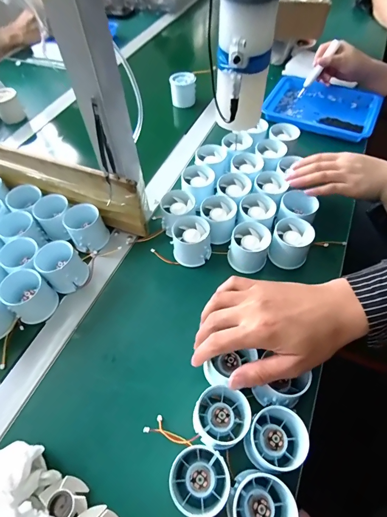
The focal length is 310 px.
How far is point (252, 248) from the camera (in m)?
0.403
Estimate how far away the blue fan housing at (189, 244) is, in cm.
43.7
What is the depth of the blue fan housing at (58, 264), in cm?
41.8
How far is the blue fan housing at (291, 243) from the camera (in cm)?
42.6
